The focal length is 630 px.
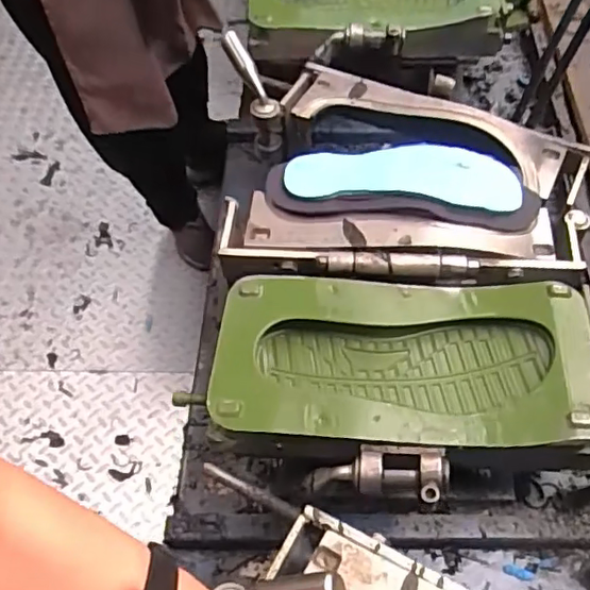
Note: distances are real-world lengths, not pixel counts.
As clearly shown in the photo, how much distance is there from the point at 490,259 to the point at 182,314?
1.125 meters

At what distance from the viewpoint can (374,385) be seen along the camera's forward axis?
58.8 centimetres

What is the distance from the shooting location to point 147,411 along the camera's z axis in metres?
1.487

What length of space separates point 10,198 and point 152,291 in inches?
23.30

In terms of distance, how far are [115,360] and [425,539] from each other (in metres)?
1.132

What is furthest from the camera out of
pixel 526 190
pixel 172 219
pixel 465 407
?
pixel 172 219

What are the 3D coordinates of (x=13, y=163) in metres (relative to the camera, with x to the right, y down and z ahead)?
(-0.838, -0.389, 2.014)

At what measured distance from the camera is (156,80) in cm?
119.5

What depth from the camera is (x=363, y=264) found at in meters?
0.628

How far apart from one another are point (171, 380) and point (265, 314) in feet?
3.254

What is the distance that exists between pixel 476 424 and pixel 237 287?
26.3cm

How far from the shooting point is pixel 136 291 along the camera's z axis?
1.711m

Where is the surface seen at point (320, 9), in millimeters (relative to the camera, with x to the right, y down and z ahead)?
(43, -436, 999)

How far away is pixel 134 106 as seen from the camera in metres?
1.261

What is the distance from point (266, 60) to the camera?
0.924m

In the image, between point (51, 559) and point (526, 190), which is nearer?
point (51, 559)

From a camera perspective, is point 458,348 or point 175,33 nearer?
point 458,348

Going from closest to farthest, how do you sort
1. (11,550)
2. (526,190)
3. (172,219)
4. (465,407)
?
1. (11,550)
2. (465,407)
3. (526,190)
4. (172,219)

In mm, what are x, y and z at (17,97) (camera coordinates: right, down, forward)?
(-927, -660, 2280)

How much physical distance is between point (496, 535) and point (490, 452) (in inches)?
5.80

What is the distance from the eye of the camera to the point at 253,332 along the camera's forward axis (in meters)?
0.593

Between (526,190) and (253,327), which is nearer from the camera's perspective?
(253,327)

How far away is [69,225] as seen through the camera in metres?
1.856
